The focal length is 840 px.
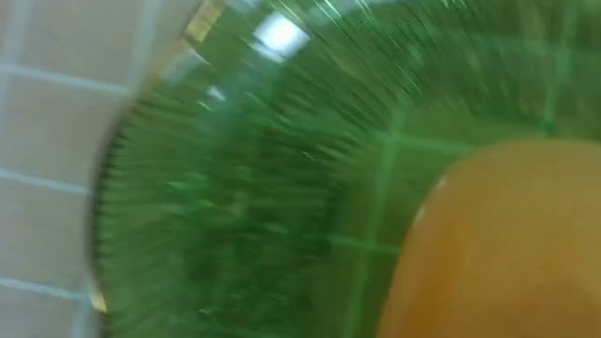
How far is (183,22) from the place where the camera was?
29.8 centimetres

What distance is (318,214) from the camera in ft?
0.957

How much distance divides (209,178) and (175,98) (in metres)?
0.032

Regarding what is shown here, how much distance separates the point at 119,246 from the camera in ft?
0.895

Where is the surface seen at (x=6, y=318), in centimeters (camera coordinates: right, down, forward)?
(-10.7, 5.5, 29.7)

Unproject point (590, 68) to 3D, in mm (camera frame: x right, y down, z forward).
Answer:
(93, -32, 286)

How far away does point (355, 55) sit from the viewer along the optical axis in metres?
0.289

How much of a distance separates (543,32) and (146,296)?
0.513ft

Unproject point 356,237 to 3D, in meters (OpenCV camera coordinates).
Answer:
(0.019, 0.024, 0.291)

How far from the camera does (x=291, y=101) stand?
29.1 cm

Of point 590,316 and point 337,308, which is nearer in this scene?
point 590,316

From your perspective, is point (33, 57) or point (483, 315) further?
point (33, 57)

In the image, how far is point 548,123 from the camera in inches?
11.41

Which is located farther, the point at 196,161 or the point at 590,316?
the point at 196,161

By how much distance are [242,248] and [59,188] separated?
0.231ft

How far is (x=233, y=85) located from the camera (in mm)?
286

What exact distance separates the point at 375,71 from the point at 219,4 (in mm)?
58

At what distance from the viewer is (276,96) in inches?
11.44

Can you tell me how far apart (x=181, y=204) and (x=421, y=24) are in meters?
0.100

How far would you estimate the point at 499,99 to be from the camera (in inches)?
11.44

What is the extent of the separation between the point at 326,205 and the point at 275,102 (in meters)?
0.039
